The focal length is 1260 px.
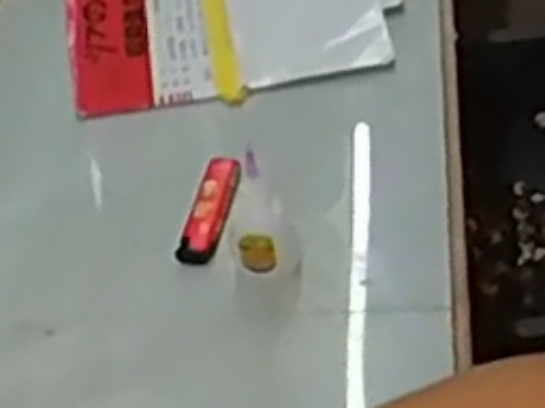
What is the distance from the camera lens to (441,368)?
0.657m

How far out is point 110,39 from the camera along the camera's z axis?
33.15 inches

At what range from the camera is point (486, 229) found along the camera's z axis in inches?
46.63

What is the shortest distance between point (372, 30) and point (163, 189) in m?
0.180

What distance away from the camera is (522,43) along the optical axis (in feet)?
4.139

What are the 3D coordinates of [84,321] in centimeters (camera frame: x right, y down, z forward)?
(-10.0, 6.3, 68.9)

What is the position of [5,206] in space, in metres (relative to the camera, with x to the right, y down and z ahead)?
(-0.154, 0.001, 0.750)

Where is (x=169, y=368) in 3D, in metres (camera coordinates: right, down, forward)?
(-0.053, 0.087, 0.671)

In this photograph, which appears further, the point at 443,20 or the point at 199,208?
the point at 443,20

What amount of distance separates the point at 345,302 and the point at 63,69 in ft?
0.906

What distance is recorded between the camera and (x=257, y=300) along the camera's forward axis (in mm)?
676

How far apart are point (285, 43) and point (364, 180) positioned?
7.07 inches

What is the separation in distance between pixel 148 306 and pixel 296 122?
0.153 meters

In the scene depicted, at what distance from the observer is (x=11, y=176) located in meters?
0.770

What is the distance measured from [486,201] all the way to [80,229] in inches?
23.25

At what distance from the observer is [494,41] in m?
1.286

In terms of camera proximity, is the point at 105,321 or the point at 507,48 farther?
the point at 507,48

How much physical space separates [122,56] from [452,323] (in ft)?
0.993

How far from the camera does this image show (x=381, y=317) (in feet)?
2.171

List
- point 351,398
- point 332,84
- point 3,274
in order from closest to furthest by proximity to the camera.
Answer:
point 351,398, point 3,274, point 332,84

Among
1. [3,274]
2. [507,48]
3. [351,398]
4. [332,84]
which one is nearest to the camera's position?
[351,398]

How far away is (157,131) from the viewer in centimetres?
78.0
